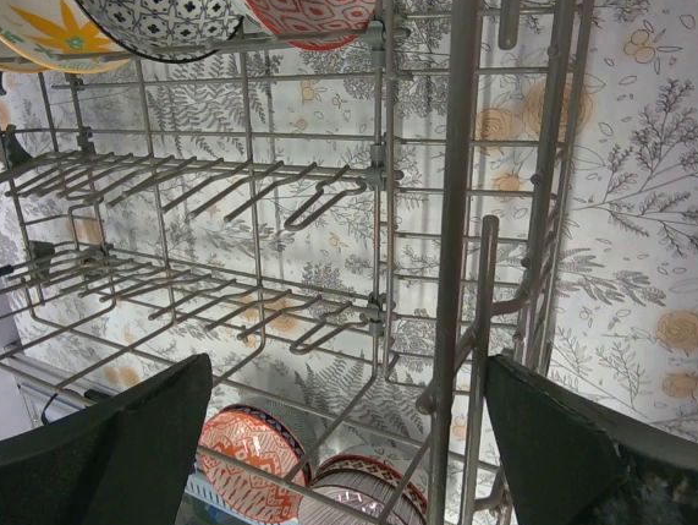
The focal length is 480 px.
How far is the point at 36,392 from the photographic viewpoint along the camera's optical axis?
771mm

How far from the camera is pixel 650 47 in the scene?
0.875 ft

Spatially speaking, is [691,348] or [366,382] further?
[366,382]

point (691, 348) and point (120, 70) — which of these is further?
point (120, 70)

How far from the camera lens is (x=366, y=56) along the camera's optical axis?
13.46 inches

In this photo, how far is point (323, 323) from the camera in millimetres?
437

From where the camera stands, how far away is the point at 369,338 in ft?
1.382

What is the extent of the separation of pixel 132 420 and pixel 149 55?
0.280m

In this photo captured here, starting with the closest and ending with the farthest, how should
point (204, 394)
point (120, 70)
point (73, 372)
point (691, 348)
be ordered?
point (204, 394) < point (691, 348) < point (120, 70) < point (73, 372)

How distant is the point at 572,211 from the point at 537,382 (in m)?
0.246

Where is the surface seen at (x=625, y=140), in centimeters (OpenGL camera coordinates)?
(16.4, 7.2, -28.6)

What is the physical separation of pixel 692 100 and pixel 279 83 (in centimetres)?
27.4

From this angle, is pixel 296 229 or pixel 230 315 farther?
pixel 230 315

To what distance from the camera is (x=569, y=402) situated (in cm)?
8.7

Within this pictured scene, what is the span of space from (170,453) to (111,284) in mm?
496

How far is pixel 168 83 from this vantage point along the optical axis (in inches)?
16.80

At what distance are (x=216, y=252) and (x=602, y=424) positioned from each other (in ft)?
1.426

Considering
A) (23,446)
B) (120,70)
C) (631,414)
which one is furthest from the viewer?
(120,70)

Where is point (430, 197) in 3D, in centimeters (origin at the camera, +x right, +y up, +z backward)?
(6.0, 4.6, -35.3)

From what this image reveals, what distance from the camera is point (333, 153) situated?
1.243 ft

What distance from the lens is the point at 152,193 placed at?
0.488 m

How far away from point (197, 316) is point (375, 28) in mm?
342

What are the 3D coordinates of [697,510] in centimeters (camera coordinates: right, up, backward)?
(3.4, -2.4, -4.6)
